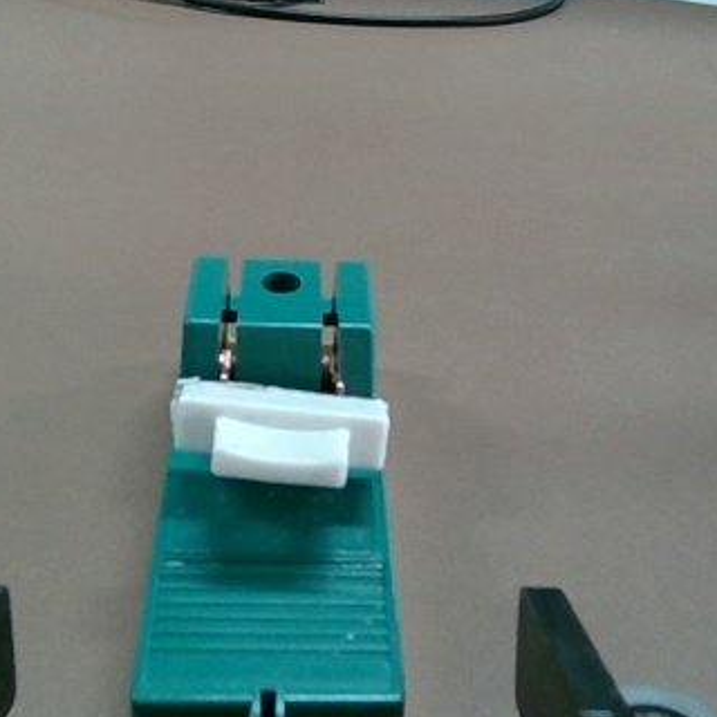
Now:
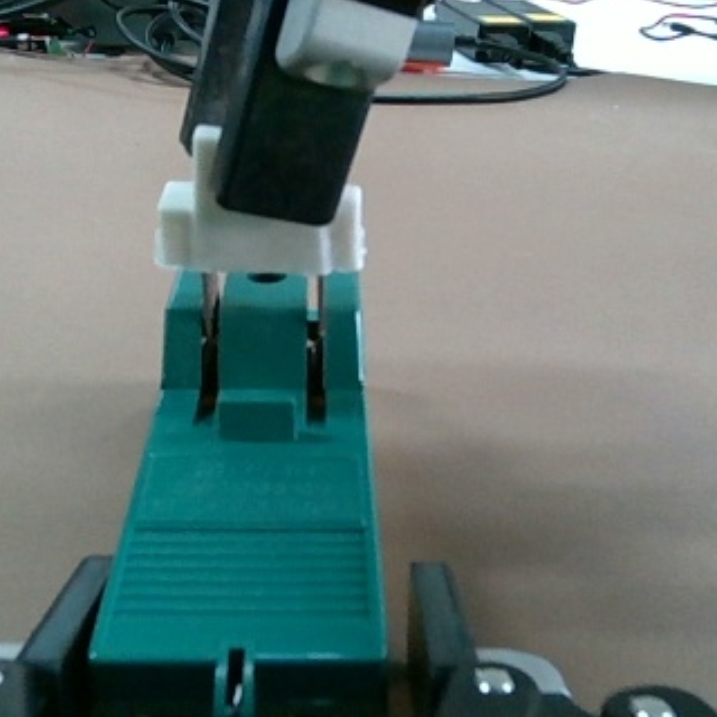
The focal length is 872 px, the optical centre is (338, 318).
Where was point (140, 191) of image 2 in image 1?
[134, 134]
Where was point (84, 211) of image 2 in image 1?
[76, 159]
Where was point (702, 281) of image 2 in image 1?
[696, 243]
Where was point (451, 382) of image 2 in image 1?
[450, 360]
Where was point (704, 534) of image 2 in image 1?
[690, 528]
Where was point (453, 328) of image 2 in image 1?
[452, 298]
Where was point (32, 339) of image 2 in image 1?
[35, 312]
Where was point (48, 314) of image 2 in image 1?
[49, 284]
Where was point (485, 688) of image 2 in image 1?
on the gripper
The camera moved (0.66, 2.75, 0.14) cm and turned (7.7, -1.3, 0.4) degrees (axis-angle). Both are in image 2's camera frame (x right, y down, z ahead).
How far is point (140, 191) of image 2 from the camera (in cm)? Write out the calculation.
Same point in image 1: (134, 134)
Lens distortion: small
With the camera's turn undone = (134, 134) rotated by (-7.7, 1.3, -0.4) degrees = (158, 256)
Shift in y = 256 − 191 = 65 px
Pixels from centre = 256 − 318 = -62 px
Depth = (focal length × move down − pixels from centre × move ahead) ÷ shift = (872 × 2.75 − (-62) × 0.14) ÷ 65 = (2398 − (-8.68)) ÷ 65 = 2406.68 ÷ 65 = 37.0 cm
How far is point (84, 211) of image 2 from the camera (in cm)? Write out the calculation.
Same point in image 1: (76, 159)
Lens distortion: small
With the camera's turn undone = (76, 159) rotated by (-7.7, 1.3, -0.4) degrees = (101, 280)
Shift in y = 280 − 211 = 69 px
Pixels from centre = 280 − 318 = -38 px
Depth = (focal length × move down − pixels from centre × move ahead) ÷ shift = (872 × 2.75 − (-38) × 0.14) ÷ 69 = (2398 − (-5.32)) ÷ 69 = 2403.32 ÷ 69 = 34.8 cm
